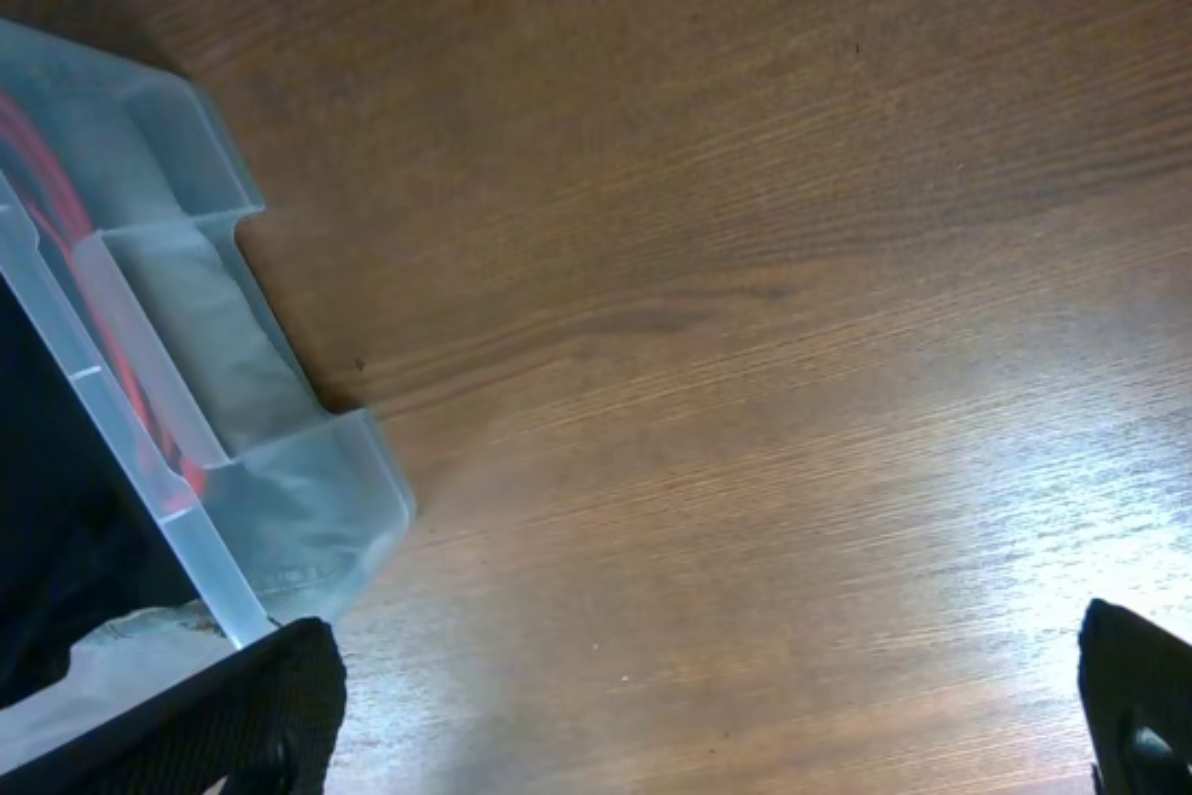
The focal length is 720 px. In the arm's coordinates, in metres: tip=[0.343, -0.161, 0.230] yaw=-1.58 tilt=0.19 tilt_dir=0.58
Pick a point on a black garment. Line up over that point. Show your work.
Black garment: at (80, 564)
Going straight down, the gripper lands at: (740, 331)
Gap right in the image ≈ -0.285 m
Gap up in the image ≈ -0.099 m
Image right, in the arm's axes = (cos(yaw), sin(yaw)) = (cos(-1.58), sin(-1.58)) = (-0.009, -1.000)
Image up, in the arm's axes = (-sin(yaw), cos(yaw)) = (1.000, -0.009)
Move = gap right × image right + gap up × image up = -0.285 × (-0.009, -1.000) + (-0.099) × (1.000, -0.009) = (-0.096, 0.286) m
Goal = tip + move = (0.343, -0.161) + (-0.096, 0.286) = (0.247, 0.125) m
Length of the move = √((-0.096)² + 0.286²) = 0.302 m
Lined up to begin with (within 0.02 m)? 0.302 ≥ 0.02, so no
